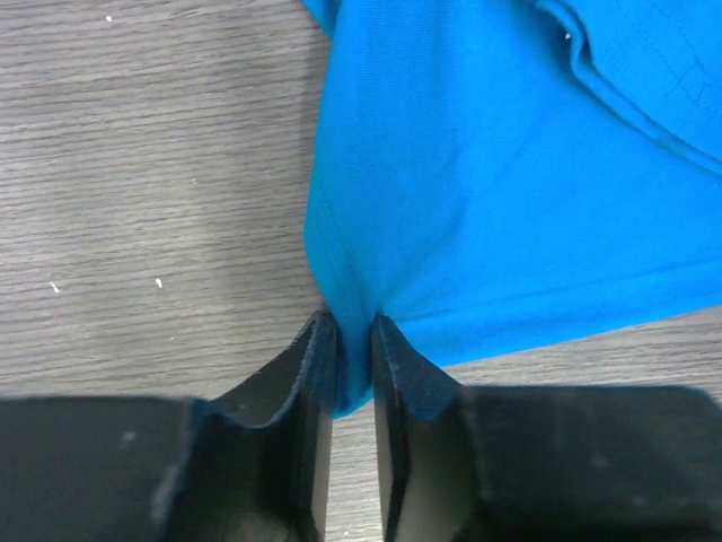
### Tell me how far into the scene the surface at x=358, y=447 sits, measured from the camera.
It's 166 mm away.

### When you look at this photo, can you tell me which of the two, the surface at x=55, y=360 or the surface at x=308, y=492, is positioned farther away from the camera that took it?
It's the surface at x=55, y=360.

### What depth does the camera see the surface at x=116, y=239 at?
That's 141 mm.

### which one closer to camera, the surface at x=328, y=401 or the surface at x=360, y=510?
It's the surface at x=328, y=401.

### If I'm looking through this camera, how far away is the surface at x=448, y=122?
Maybe 131 mm.

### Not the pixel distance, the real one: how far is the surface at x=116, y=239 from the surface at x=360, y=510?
Estimated: 135 mm.

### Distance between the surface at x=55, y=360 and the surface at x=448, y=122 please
Roughly 155 mm in a straight line.

